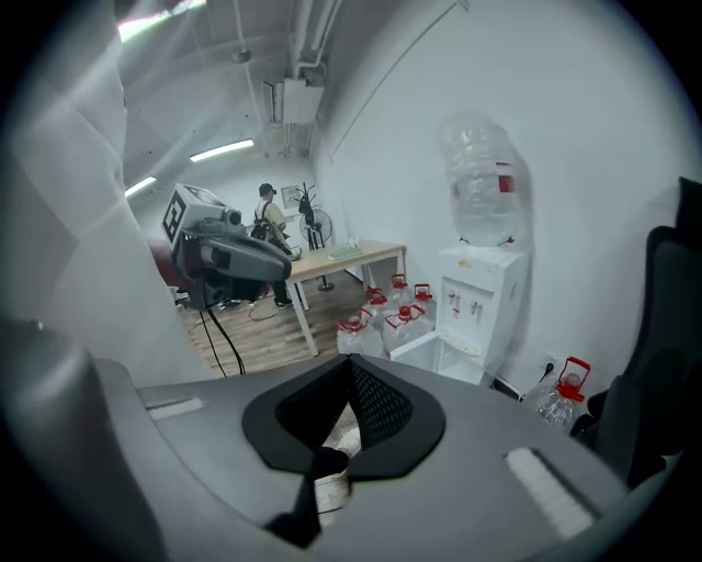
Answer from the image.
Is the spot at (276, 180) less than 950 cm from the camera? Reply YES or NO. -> YES
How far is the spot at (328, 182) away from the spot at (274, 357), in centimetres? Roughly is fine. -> Roughly 304 cm in a straight line.
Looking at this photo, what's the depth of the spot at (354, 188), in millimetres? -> Estimated at 2002 mm.
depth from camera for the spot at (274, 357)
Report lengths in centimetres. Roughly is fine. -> Approximately 137 cm.
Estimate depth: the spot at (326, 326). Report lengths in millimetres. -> I'd say 1753 mm.
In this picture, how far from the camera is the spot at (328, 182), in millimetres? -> Estimated at 2969 mm.
